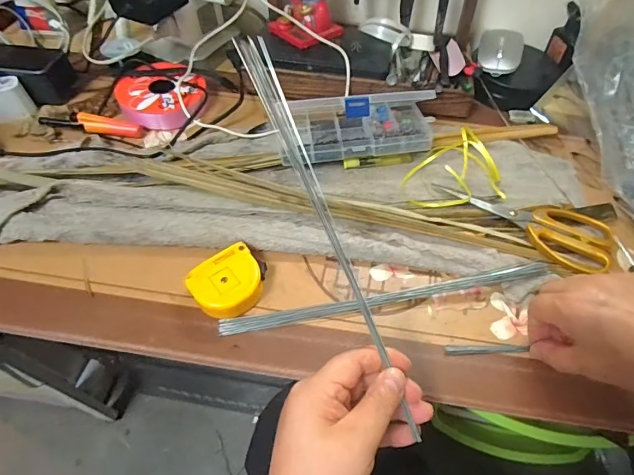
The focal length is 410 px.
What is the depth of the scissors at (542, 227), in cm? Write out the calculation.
Edge pixels: (433, 186), (613, 256)
Physical size across the line of sight ≈ 19.7 cm
Apparent size = sqrt((613 - 433)^2 + (256 - 186)^2) = 193 px
Depth = focal length * physical size / apparent size = 410 * 19.7 / 193 = 41.8 cm
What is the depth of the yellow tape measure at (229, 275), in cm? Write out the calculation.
Edge pixels: (198, 306), (261, 261)
Physical size across the line of sight ≈ 6.8 cm
Apparent size = sqrt((261 - 198)^2 + (306 - 261)^2) = 77 px
Depth = focal length * physical size / apparent size = 410 * 6.8 / 77 = 36.2 cm
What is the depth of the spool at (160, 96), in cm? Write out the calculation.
Edge pixels: (113, 95), (206, 95)
Physical size across the line of sight ≈ 11.6 cm
Apparent size = 206 - 113 = 93 px
Depth = focal length * physical size / apparent size = 410 * 11.6 / 93 = 51.1 cm
